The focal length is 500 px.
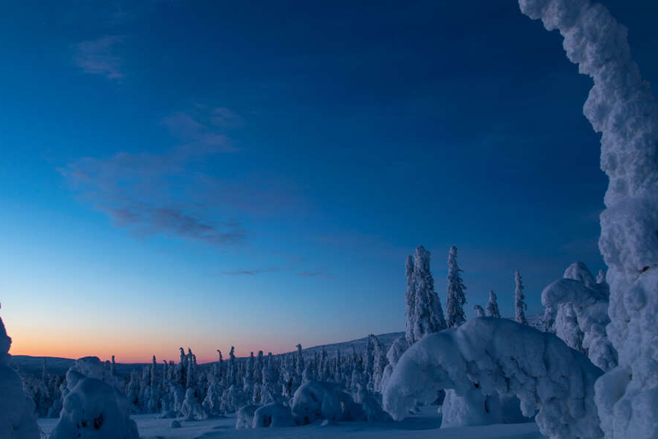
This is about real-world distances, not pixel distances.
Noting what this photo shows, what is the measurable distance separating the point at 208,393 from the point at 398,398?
6644 cm

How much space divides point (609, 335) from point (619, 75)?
4799mm

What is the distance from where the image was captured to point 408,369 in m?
10.1

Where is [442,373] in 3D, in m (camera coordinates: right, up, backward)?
(2.36, -3.23, -10.50)

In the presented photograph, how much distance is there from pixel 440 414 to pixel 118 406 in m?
25.9

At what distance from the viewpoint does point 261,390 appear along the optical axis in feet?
233

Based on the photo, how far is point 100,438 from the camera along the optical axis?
2091 cm

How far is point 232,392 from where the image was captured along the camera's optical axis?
6246 centimetres

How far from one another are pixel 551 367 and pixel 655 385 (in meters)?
3.30

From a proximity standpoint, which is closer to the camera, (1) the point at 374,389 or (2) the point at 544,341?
(2) the point at 544,341

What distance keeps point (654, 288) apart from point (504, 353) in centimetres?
337

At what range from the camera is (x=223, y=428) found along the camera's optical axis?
30291mm

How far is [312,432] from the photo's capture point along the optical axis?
76.7 ft

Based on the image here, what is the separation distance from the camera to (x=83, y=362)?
27.0 m

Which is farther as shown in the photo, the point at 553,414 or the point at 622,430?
the point at 553,414

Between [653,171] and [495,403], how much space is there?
16863mm

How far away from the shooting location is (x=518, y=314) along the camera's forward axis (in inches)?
2271

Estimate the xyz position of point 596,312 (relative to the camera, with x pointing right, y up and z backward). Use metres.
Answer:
(10.22, -3.62, -19.64)

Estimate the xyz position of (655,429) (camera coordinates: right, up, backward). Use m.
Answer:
(4.61, -2.99, -7.22)

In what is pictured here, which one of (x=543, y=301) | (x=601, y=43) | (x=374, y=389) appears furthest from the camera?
(x=374, y=389)

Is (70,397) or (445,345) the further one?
(70,397)

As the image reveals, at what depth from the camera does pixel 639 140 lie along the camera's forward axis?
9.00 m

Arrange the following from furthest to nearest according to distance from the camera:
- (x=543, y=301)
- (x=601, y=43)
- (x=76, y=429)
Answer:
(x=76, y=429), (x=543, y=301), (x=601, y=43)
